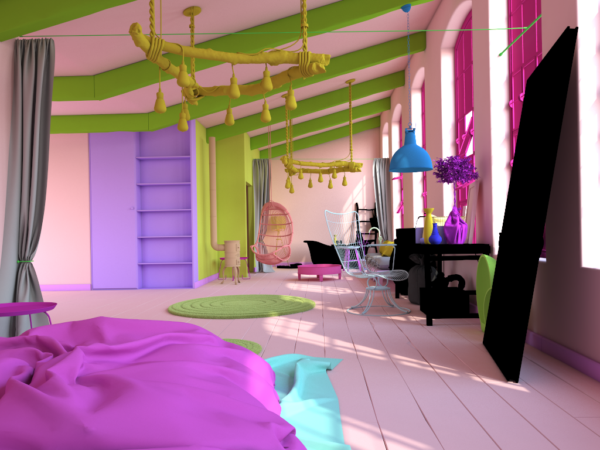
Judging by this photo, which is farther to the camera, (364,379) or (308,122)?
(308,122)

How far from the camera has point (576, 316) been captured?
357cm

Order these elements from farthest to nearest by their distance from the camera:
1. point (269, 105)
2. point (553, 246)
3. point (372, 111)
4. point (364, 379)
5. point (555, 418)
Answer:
1. point (372, 111)
2. point (269, 105)
3. point (553, 246)
4. point (364, 379)
5. point (555, 418)

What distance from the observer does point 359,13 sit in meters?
6.24

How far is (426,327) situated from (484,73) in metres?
2.69

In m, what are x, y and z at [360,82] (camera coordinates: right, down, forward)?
(1.20, -2.93, 10.28)

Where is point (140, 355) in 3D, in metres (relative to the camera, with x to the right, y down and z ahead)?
(-0.78, 0.61, 2.55)

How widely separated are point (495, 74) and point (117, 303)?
18.7ft

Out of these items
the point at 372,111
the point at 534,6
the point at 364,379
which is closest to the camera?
the point at 364,379

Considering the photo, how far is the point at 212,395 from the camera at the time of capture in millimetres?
2123

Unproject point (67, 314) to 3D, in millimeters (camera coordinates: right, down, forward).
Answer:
(-2863, 1034, 6403)

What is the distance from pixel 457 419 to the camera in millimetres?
2650

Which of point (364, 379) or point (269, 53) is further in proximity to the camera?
point (269, 53)

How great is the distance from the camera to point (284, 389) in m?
3.19

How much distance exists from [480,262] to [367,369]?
1.93 meters

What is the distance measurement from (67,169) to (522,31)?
7684 millimetres

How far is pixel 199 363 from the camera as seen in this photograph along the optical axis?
2.41m

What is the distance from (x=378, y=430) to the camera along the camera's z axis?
252 cm

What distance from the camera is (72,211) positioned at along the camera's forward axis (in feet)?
30.3

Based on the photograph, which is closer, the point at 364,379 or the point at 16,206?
the point at 364,379

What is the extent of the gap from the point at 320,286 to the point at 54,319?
14.4ft

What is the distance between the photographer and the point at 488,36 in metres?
5.27

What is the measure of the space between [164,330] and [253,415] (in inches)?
43.8
